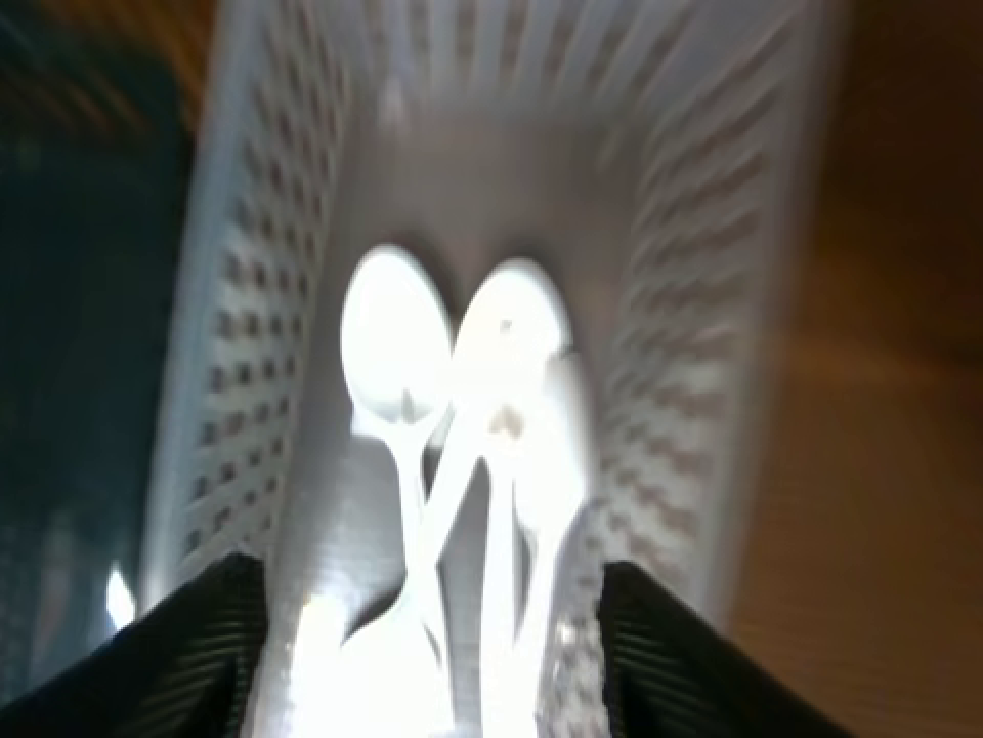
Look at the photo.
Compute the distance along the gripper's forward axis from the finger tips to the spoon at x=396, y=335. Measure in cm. 12.9 cm
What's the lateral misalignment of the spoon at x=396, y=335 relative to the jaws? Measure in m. 0.011 m left
